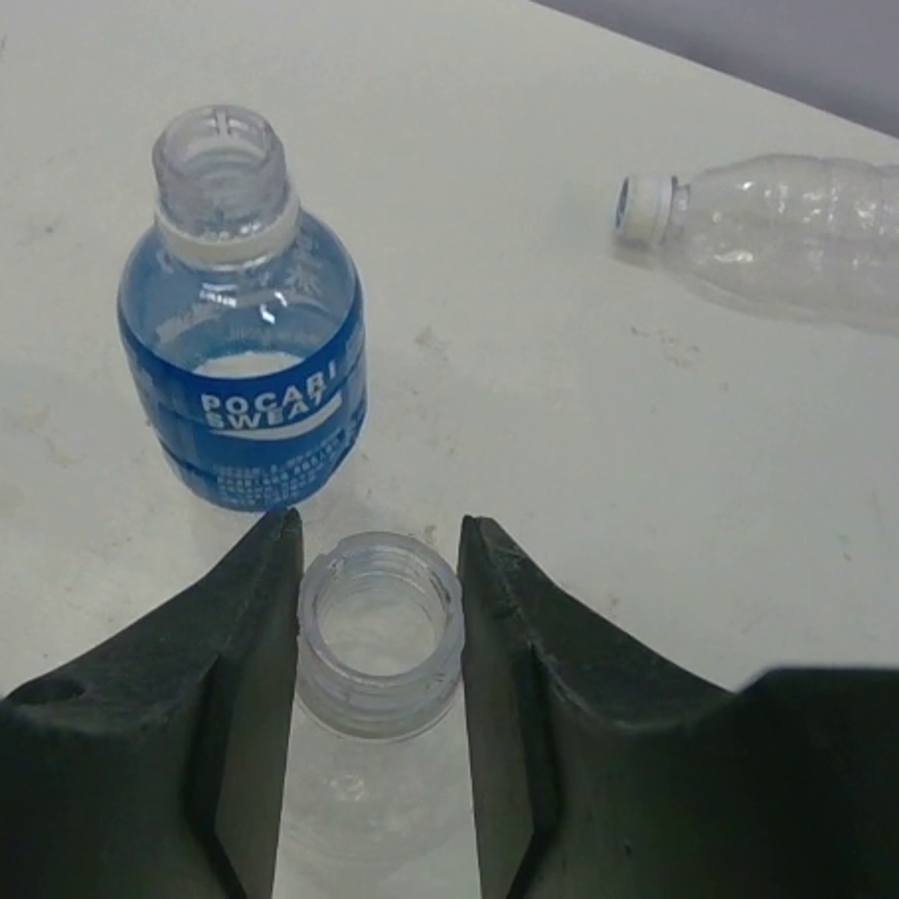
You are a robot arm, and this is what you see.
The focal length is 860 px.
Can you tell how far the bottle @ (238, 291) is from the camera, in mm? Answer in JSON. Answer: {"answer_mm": 193}
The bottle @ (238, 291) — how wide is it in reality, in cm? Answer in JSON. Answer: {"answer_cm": 6}
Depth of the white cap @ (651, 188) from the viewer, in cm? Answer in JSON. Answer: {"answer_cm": 41}
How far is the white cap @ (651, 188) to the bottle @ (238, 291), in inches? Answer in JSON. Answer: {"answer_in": 11}
